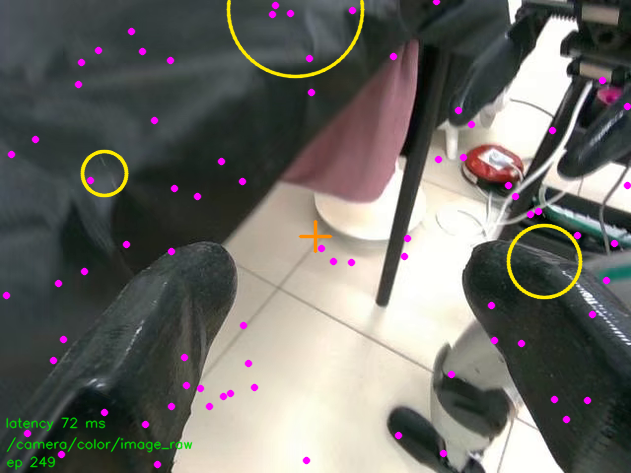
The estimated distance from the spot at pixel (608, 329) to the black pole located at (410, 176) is 58.4 cm.
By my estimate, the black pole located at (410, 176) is 62.6 cm from the camera.
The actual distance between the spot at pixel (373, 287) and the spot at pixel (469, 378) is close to 47.3 cm.
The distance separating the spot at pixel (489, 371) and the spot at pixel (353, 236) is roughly 59.6 cm.
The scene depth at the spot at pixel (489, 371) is 42.9 cm.
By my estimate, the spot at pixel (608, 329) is 6.1 cm from the camera.
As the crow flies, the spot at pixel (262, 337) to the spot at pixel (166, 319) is 81.7 cm.
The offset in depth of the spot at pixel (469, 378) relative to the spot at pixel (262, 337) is -39.5 cm.
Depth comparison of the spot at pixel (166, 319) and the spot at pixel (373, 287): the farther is the spot at pixel (373, 287).
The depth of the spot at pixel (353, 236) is 99.9 cm.
